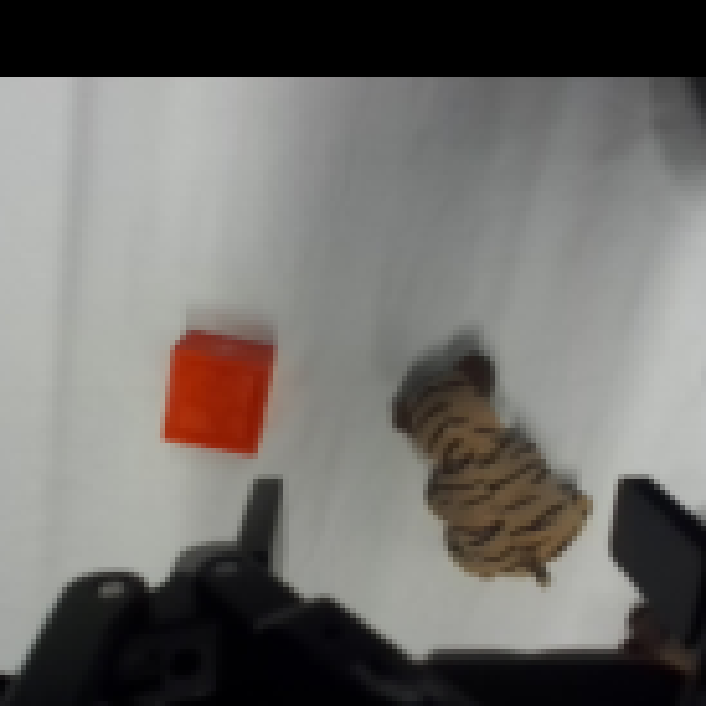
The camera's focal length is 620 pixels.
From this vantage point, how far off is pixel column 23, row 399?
Pixel column 23, row 399 appears at a camera distance of 39.7 cm.
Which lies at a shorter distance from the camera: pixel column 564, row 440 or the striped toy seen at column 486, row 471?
Between pixel column 564, row 440 and the striped toy seen at column 486, row 471, the one that comes first in depth is the striped toy seen at column 486, row 471.
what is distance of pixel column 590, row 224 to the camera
In camera coordinates, pixel column 590, row 224 has a depth of 38.5 cm.
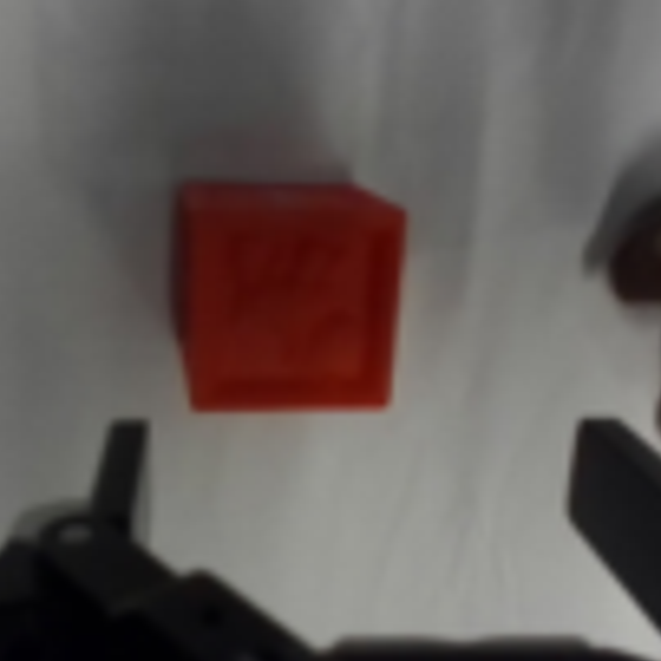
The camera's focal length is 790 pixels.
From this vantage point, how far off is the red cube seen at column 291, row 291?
The red cube seen at column 291, row 291 appears at a camera distance of 19.8 cm.
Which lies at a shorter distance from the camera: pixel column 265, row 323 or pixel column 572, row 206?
Between pixel column 265, row 323 and pixel column 572, row 206, the one that comes first in depth is pixel column 265, row 323.
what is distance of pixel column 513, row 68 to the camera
In camera coordinates, pixel column 513, row 68 has a depth of 25.0 cm.
